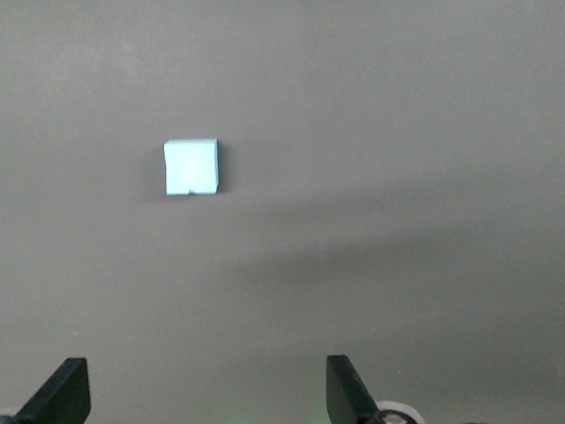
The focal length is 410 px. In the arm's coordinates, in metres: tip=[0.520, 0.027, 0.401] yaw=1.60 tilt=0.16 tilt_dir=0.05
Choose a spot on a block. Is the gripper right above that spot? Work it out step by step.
Block: at (190, 158)
Going straight down, the gripper lands at: (225, 200)
Offset right in the image ≈ -0.038 m
Offset up in the image ≈ 0.062 m
Image right, in the arm's axes = (cos(yaw), sin(yaw)) = (cos(1.60), sin(1.60)) = (-0.029, 1.000)
Image up, in the arm's axes = (-sin(yaw), cos(yaw)) = (-1.000, -0.029)
Move = offset right × image right + offset up × image up = -0.038 × (-0.029, 1.000) + 0.062 × (-1.000, -0.029) = (-0.061, -0.040) m
Target = tip + move = (0.520, 0.027) + (-0.061, -0.040) = (0.459, -0.013) m
Distance to move = √((-0.061)² + (-0.040)²) = 0.073 m
Lined up (within 0.02 m)? 0.073 ≥ 0.02, so no
